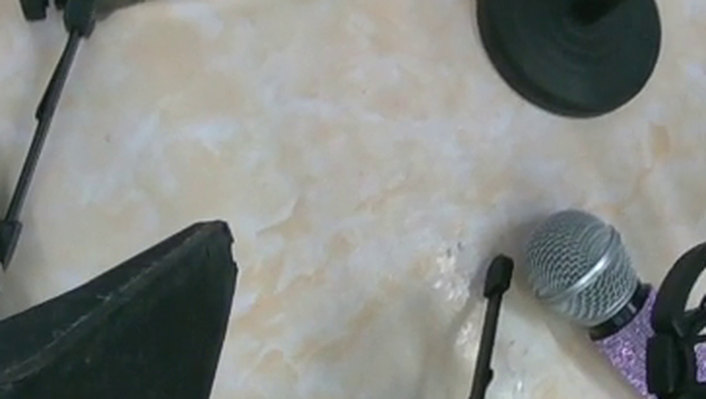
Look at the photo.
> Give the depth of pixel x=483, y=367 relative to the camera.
37.4 cm
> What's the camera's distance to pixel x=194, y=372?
13.7 cm
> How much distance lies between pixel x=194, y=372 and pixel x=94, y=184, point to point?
26.7 cm
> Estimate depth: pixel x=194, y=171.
39.7 cm
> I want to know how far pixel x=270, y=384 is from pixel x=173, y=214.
8.8 cm
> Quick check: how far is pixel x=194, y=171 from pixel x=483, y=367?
15.8 cm
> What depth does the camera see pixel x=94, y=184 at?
38.6 cm
